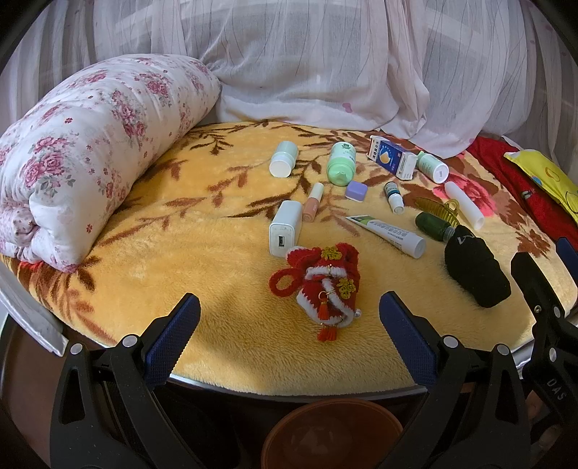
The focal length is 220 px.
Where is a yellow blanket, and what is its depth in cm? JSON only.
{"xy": [189, 228], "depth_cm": 24.0}
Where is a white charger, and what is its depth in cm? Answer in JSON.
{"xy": [284, 228], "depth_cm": 20.1}
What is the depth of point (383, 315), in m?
0.103
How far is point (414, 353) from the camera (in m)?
0.069
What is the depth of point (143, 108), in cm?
26.3
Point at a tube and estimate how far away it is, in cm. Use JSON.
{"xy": [404, 240], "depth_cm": 20.8}
